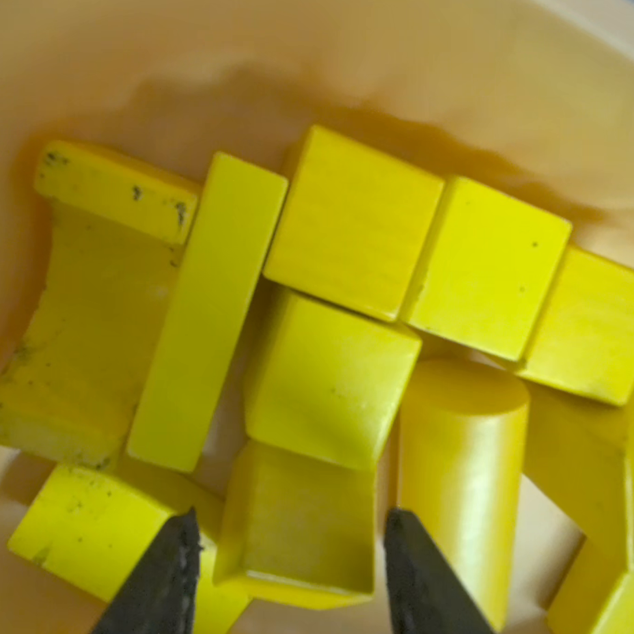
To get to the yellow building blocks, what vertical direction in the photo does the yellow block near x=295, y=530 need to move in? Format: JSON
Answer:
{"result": "up"}
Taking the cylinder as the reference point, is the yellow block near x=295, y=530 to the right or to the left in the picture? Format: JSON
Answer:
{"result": "left"}
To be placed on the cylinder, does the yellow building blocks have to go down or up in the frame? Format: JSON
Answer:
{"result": "down"}
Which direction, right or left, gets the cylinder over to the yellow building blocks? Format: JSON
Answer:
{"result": "left"}
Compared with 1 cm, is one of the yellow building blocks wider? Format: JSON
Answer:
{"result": true}
